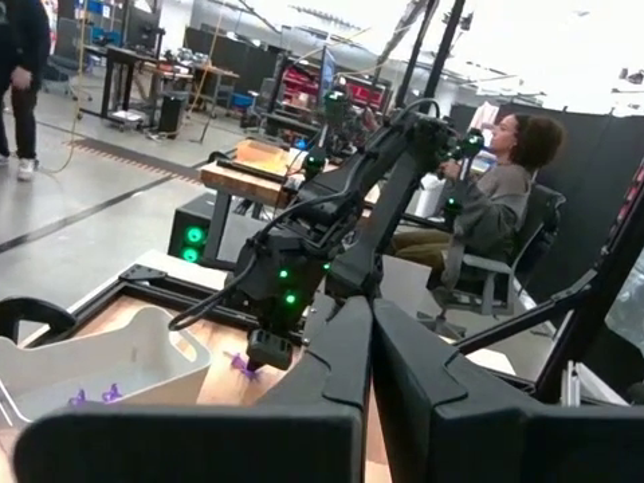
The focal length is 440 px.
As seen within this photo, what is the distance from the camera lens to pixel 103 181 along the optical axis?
150.31 inches

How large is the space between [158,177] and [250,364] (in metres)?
4.239

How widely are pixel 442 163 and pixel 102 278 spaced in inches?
89.20

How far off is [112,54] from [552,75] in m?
4.800

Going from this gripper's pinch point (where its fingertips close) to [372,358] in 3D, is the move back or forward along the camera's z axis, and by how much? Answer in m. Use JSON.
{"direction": "back", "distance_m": 0.022}

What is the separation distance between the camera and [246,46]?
4.928m

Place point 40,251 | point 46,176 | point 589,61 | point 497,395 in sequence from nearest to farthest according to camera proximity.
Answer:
point 497,395 → point 40,251 → point 46,176 → point 589,61

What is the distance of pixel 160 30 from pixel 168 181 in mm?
1916

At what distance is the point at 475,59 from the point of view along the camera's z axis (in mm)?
4508

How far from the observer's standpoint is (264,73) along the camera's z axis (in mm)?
4960

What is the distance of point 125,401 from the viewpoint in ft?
1.352

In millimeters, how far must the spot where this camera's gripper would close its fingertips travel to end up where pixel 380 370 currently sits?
23

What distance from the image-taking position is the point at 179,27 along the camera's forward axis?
4.953 m

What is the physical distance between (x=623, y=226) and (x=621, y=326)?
7.798 feet

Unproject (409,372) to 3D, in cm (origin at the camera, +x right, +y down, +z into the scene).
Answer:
(1.4, 2.1, 6.9)

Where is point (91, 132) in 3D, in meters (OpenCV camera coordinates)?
(-2.687, -1.278, 5.130)

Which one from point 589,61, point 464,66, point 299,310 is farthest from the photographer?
point 464,66

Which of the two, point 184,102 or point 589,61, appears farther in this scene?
point 184,102

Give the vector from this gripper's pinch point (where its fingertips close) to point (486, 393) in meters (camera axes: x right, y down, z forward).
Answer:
(0.010, 0.001, -0.050)

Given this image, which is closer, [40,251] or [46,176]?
[40,251]

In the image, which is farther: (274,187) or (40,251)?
(40,251)

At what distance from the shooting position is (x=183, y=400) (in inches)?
18.73

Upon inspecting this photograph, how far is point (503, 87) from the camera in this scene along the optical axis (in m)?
4.510

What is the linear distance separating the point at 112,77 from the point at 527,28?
15.326ft

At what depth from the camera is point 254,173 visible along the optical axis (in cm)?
185.3

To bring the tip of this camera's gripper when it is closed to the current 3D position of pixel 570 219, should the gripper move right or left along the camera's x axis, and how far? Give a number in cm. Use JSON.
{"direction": "right", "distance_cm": 200.3}

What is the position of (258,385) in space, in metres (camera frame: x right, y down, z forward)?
(-0.088, 0.201, 0.605)
